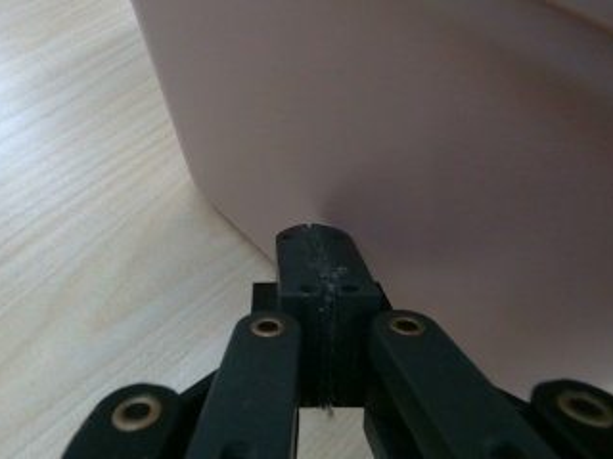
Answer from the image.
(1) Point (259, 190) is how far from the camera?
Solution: Depth: 5.1 in.
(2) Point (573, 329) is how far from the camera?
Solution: Depth: 2.9 in.
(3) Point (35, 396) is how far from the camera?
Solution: Depth: 5.3 in.
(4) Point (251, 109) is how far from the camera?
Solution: Depth: 3.7 in.
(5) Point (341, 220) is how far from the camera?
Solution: Depth: 3.9 in.
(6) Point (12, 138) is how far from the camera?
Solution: Depth: 7.6 in.
